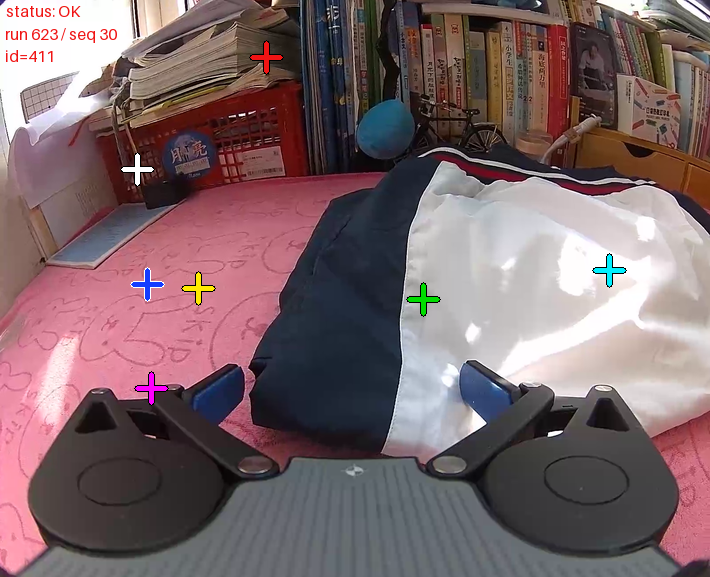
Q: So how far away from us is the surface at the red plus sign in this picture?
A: 341 mm.
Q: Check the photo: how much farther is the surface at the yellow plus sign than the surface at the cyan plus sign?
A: 90 mm.
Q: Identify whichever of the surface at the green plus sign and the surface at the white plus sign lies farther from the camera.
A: The surface at the white plus sign.
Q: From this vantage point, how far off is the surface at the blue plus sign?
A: 254 mm.
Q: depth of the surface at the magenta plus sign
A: 161 mm.
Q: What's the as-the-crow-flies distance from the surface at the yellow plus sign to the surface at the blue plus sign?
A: 63 mm.
